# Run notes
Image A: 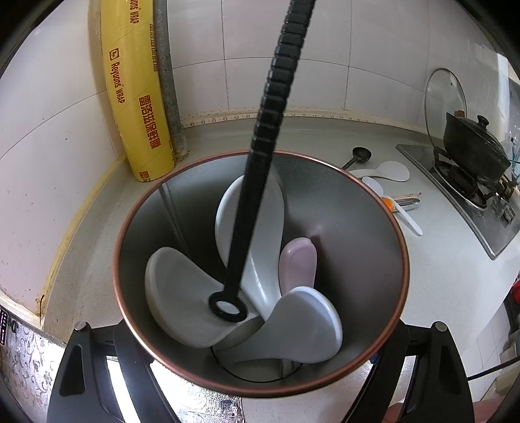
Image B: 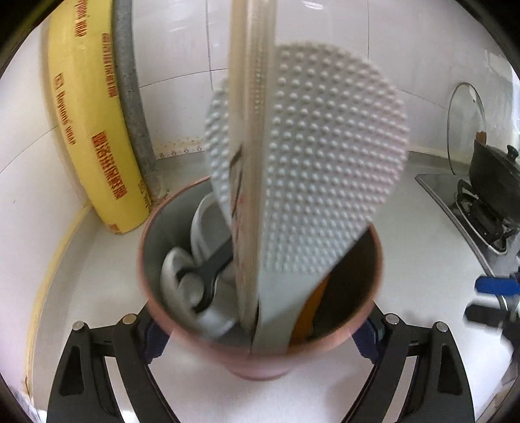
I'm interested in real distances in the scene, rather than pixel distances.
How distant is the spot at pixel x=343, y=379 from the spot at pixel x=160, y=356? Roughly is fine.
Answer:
16 centimetres.
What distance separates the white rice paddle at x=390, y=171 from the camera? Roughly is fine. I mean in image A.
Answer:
33 centimetres.
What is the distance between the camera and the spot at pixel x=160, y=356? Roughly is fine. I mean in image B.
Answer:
13 centimetres.
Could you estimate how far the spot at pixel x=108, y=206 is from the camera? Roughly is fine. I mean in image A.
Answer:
25 centimetres.
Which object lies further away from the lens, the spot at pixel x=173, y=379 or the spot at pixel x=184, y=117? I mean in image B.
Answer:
The spot at pixel x=184, y=117.
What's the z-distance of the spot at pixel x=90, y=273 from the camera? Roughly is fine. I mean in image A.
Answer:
18 centimetres.
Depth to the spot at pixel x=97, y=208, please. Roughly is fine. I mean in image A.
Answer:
22 centimetres.
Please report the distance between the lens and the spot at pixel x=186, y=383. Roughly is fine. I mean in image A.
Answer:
12 centimetres.
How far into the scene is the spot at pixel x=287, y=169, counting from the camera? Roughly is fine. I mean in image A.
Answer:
11 centimetres.
